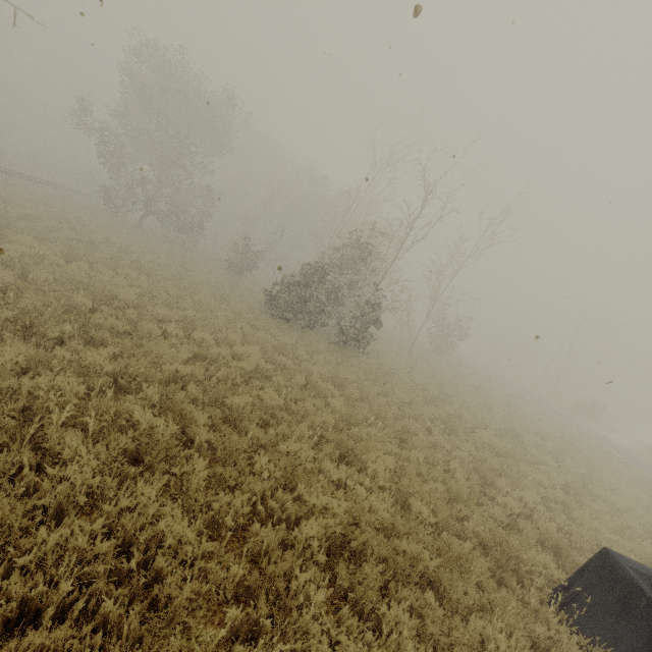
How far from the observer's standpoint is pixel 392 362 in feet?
60.1

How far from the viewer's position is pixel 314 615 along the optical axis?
3.67 metres

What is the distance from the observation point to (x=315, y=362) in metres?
12.7

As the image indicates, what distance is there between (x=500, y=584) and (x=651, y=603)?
197cm

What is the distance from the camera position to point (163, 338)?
8.73 meters

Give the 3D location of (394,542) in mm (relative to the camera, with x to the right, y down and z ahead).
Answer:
(1011, 3183, 4793)

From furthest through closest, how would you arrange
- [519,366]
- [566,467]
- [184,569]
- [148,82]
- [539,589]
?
1. [519,366]
2. [148,82]
3. [566,467]
4. [539,589]
5. [184,569]

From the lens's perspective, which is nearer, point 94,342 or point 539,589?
point 539,589

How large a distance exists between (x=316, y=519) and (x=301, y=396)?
13.6ft

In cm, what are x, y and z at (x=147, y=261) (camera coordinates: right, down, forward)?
(-919, -332, 1675)

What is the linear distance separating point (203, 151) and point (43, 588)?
1276 inches

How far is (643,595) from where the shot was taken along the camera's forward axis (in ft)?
14.2

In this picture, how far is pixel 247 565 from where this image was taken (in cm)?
382

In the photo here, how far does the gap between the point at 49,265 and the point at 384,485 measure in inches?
468

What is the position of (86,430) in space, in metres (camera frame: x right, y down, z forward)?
(-3.47, 1.51, 4.71)

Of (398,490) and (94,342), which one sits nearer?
(398,490)

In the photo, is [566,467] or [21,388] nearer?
[21,388]

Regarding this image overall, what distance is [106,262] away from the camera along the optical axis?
1347cm

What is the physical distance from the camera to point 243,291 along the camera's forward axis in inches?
780

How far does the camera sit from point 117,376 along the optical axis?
6.28m

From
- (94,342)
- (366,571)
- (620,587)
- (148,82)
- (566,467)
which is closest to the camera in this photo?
(366,571)
